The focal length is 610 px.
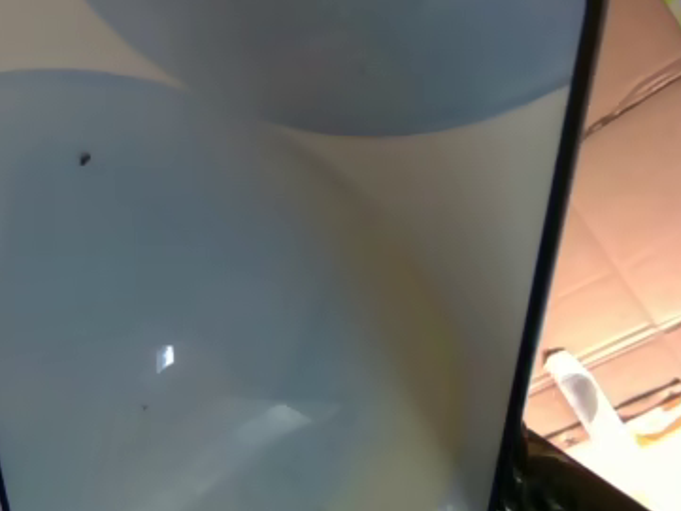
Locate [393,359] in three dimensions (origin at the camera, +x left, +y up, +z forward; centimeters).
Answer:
(-0.7, -1.4, 8.4)

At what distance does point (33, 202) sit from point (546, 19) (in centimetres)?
6.2

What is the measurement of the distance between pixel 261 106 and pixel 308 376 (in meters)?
0.037

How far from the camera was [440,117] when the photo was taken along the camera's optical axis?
0.234 ft

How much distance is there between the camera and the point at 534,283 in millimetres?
80

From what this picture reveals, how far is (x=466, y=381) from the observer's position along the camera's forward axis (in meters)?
0.086

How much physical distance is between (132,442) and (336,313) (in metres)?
0.035

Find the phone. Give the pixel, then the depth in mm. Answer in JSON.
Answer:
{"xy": [240, 272], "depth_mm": 77}

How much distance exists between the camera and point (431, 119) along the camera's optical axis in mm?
71

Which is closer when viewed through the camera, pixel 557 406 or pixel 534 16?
pixel 534 16

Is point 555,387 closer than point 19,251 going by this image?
No

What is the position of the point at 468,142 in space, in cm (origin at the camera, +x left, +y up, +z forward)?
(-1.4, 1.3, 7.3)

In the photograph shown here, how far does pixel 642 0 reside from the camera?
795 millimetres

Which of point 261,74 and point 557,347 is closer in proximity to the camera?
point 261,74

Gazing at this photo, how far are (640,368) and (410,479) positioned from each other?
38.83 inches

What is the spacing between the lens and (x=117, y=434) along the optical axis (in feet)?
0.277

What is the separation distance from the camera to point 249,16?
0.212 ft

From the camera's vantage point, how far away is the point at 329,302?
8.0 centimetres
